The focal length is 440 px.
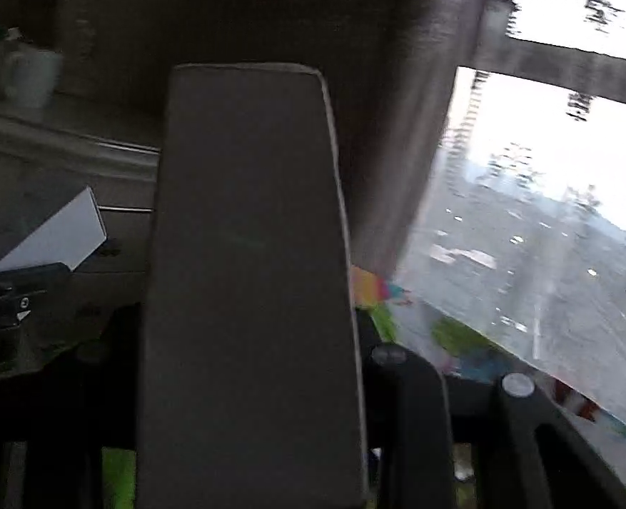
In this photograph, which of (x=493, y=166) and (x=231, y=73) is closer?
(x=231, y=73)

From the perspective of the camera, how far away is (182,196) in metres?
0.092

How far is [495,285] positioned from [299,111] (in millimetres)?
735

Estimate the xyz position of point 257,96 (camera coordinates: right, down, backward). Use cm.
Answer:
(-1.4, -4.0, -10.6)

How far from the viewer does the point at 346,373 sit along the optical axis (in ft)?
0.277

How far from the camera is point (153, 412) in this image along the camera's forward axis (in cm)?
7.5

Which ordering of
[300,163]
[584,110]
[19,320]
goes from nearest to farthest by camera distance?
[300,163] < [19,320] < [584,110]

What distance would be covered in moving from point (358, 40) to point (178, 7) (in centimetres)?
52.3

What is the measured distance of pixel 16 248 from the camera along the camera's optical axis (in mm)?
155

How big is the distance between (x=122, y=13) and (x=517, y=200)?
35.88 inches

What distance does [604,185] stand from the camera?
0.608m

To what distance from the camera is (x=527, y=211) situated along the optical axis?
72.0 cm

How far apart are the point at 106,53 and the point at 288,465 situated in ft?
3.263

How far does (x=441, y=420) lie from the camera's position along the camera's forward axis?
7.6cm

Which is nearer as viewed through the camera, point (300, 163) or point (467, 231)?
point (300, 163)

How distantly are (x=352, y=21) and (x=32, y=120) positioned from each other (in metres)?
0.497

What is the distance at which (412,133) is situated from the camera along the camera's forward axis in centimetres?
63.2

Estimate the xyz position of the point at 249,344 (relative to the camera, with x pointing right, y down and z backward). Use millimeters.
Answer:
(-12, 18, -83)

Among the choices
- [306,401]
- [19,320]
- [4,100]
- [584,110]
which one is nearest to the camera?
[306,401]

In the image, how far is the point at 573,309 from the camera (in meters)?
0.650

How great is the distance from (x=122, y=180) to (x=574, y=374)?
0.780 m

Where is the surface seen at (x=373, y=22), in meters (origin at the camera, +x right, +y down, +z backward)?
(0.103, -0.345, -0.599)

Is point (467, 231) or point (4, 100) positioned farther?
point (467, 231)
